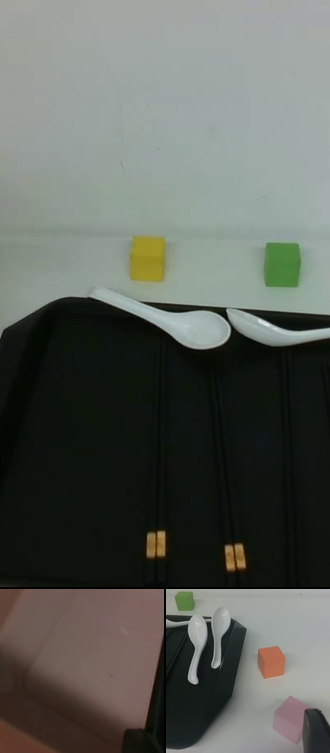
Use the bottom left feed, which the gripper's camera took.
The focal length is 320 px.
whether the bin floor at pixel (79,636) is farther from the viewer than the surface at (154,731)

Yes

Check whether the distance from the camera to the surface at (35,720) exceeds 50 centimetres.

No

